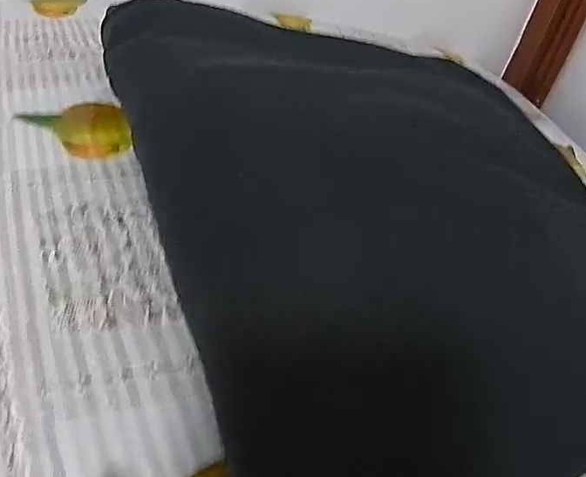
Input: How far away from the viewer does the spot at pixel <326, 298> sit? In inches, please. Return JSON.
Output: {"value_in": 6.7}
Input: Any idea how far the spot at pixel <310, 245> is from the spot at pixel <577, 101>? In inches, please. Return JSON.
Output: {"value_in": 28.2}
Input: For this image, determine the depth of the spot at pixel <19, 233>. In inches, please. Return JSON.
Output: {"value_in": 8.4}
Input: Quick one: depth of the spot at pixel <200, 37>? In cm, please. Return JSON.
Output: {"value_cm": 29.2}
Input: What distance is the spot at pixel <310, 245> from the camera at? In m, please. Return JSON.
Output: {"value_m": 0.185}
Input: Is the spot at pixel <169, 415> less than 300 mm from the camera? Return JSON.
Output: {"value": true}
